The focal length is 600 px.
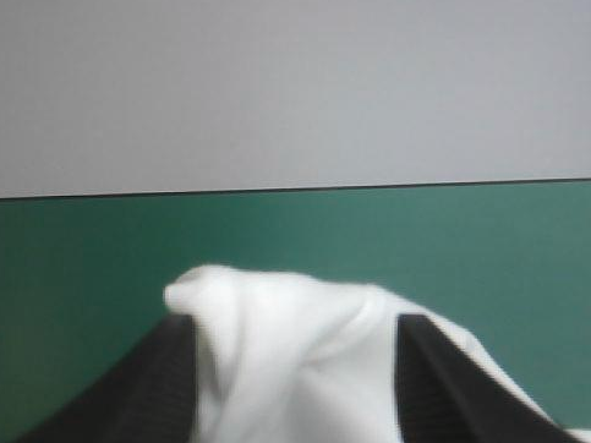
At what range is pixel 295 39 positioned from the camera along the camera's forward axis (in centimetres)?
37.4

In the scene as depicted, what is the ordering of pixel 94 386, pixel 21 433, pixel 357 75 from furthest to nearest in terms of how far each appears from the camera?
pixel 357 75
pixel 21 433
pixel 94 386

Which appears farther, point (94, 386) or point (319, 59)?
point (319, 59)

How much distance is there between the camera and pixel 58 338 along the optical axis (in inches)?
10.53

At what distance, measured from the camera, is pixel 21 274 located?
28.7cm

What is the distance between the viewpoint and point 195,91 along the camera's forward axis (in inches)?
13.80

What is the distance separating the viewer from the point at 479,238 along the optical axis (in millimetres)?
293

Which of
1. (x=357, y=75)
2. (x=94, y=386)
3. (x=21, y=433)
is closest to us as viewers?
(x=94, y=386)

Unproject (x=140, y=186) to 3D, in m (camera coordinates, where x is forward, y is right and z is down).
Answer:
(0.312, -0.080, -0.018)

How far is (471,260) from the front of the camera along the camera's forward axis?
28.8cm

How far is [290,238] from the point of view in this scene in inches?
11.66

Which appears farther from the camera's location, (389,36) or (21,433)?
(389,36)

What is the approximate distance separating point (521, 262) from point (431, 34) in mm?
164

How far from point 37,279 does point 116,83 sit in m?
0.13

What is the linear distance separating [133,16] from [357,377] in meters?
0.27

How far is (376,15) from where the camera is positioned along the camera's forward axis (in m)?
0.39

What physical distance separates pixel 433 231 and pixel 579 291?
0.226 feet

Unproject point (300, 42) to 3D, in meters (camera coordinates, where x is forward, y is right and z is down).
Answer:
(0.373, 0.003, -0.112)

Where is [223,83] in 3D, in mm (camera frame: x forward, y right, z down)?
(353, -43, -81)

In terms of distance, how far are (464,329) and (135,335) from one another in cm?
14.3

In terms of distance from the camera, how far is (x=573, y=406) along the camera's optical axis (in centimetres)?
24.9

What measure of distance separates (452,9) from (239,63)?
0.469 feet

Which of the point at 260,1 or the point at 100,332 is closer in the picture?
the point at 100,332
